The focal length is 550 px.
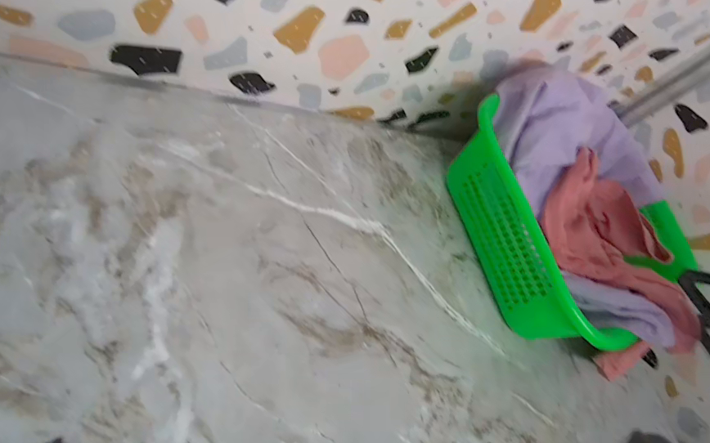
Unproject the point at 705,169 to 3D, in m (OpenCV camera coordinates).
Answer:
(0.476, -0.069, 0.745)

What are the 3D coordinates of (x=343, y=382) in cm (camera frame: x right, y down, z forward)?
(-0.9, 11.2, 43.5)

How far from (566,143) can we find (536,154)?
0.03 m

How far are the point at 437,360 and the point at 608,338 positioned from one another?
6.24 inches

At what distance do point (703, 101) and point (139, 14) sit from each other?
0.72 meters

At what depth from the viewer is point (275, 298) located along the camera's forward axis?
42.6 cm

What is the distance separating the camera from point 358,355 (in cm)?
45.4

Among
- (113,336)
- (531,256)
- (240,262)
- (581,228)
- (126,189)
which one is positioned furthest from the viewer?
(581,228)

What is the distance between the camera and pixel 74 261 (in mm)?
345

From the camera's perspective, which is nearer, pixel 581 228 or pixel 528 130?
pixel 528 130

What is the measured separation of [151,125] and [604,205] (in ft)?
2.05

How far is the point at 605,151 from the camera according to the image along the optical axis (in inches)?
30.73

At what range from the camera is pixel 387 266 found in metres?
0.52

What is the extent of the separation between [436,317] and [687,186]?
467 mm

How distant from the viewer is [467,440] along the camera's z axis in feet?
1.61

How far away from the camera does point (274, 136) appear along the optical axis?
1.610ft

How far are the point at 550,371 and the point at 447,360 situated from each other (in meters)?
0.15

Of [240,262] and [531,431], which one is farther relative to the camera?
[531,431]

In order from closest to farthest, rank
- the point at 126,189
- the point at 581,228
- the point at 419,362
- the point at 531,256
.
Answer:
the point at 126,189 < the point at 419,362 < the point at 531,256 < the point at 581,228

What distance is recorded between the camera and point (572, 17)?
22.41 inches

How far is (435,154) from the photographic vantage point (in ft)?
2.08

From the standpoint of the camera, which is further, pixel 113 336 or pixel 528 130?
pixel 528 130

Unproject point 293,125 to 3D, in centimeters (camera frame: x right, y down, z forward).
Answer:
(-5.8, -8.5, 51.0)
